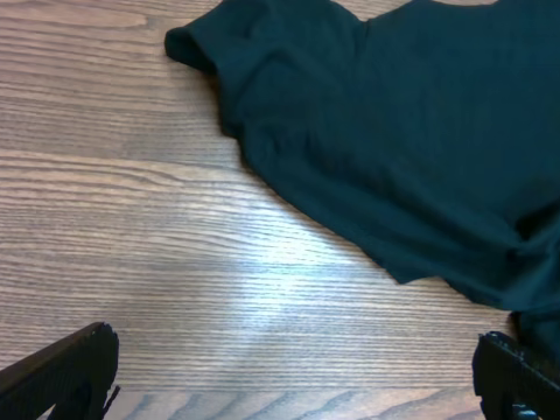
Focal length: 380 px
Q: How far is pixel (140, 216) from where the picture was taken, in metres? Round it.
A: approximately 0.28 m
Q: Has pixel (555, 323) got more than 0.1 m of space between it and the camera? True or false?
A: true
Q: In this image, is pixel (323, 53) over 0.1 m away from the camera? True or false?
A: true
Q: distance camera pixel (284, 399)
In metres, please. Round it.
A: approximately 0.27 m
Q: Kindly provide the distance between pixel (284, 399) and pixel (110, 145). In metres, please. Round it.
A: approximately 0.22 m
Q: So how far away from us is pixel (240, 190) in this picture, in metres? Round it.
A: approximately 0.29 m
Q: Tell me how far into the scene pixel (351, 194) sits, measured from the camera. In metres, please. Round it.
A: approximately 0.30 m
